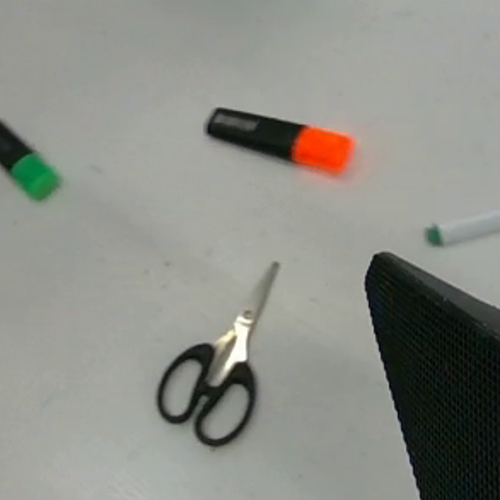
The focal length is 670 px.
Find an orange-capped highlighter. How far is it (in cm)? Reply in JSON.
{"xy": [311, 147], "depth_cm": 44.3}
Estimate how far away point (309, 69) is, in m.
0.497
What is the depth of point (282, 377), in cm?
38.8
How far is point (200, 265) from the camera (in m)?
0.443
